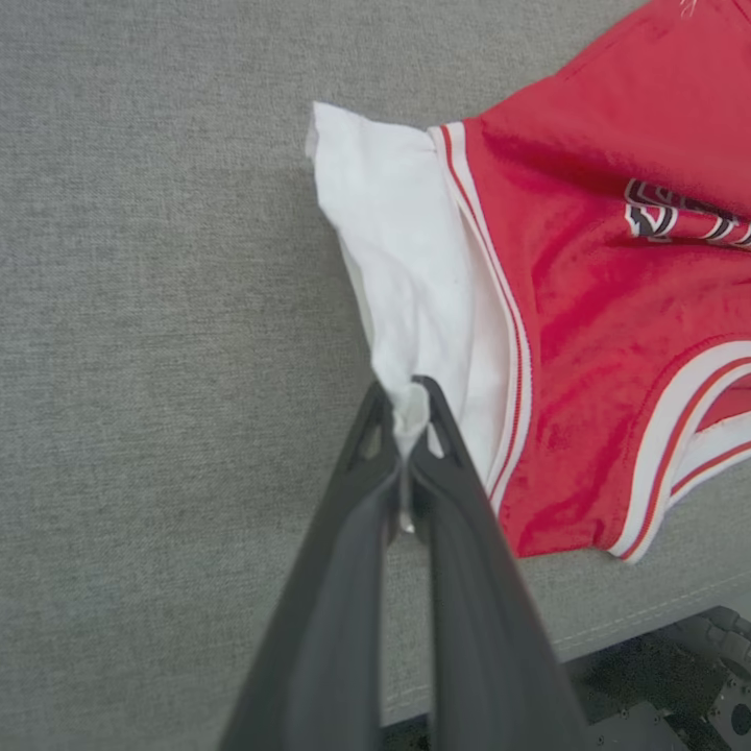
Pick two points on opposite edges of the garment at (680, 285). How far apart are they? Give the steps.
True size ≈ 21.6 cm
Opposite edges: (599, 40), (738, 461)
Apparent size = √((738 - 599)² + (461 - 40)²) = 443 px
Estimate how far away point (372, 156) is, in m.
0.15
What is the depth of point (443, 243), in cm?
14.8
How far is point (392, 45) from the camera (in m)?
0.22
